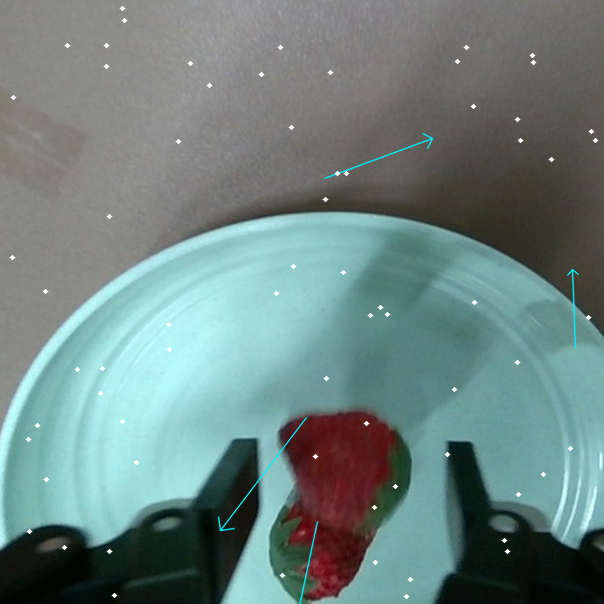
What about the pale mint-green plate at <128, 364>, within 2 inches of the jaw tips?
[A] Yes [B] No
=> B
